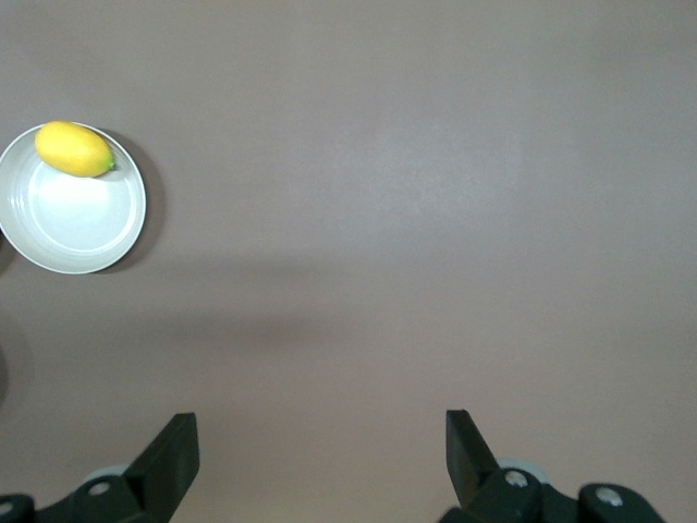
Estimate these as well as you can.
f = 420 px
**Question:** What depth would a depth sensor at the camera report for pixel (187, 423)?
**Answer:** 14.1 centimeters.

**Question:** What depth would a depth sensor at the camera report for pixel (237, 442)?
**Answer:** 61.3 centimeters.

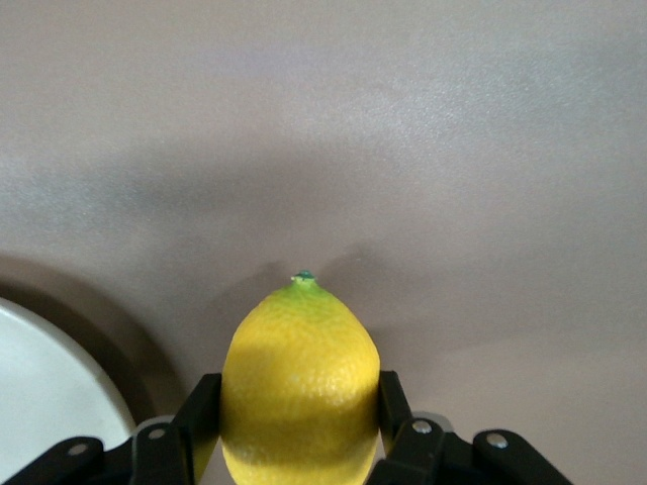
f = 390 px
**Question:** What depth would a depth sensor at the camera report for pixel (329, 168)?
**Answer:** 17.3 centimeters.

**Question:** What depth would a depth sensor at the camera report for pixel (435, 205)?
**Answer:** 17.7 centimeters.

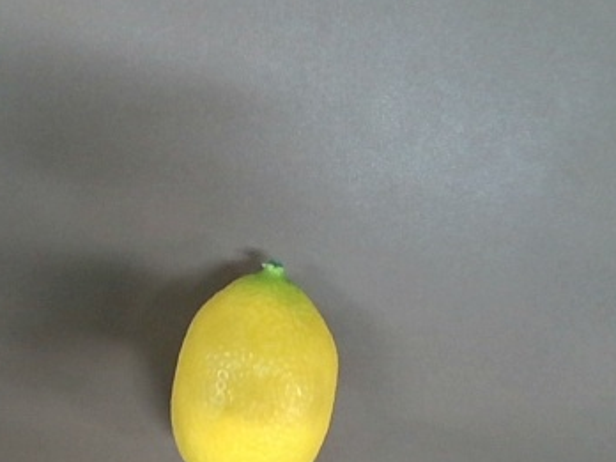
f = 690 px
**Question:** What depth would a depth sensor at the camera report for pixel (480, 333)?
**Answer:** 29.8 centimeters.

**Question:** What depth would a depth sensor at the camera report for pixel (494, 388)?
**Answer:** 30.3 centimeters.

